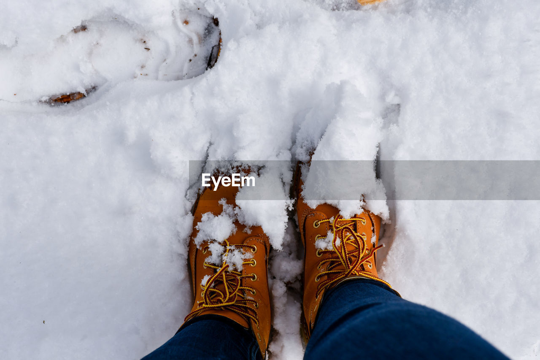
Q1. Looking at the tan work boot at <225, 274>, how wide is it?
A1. roughly 11.0 centimetres

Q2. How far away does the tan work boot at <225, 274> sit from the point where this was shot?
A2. roughly 52.9 centimetres

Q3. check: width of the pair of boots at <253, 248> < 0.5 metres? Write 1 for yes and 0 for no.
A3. 1

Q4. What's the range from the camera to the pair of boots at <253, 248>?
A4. roughly 55.0 centimetres

